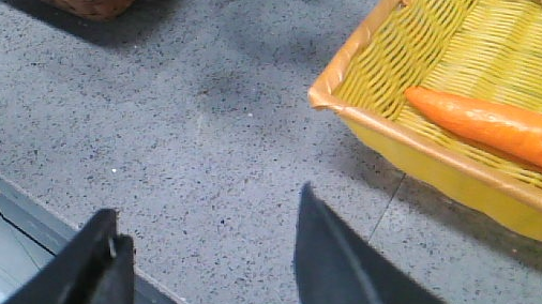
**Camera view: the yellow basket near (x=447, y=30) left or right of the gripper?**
Right

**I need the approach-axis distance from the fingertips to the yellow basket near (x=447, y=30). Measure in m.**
0.331 m

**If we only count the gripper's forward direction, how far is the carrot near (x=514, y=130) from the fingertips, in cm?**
20.8 cm

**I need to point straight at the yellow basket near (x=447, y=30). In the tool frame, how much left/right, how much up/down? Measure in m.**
Right by 0.197 m; down by 0.029 m

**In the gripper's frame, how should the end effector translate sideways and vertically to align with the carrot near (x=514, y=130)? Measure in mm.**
Right by 192 mm; down by 64 mm

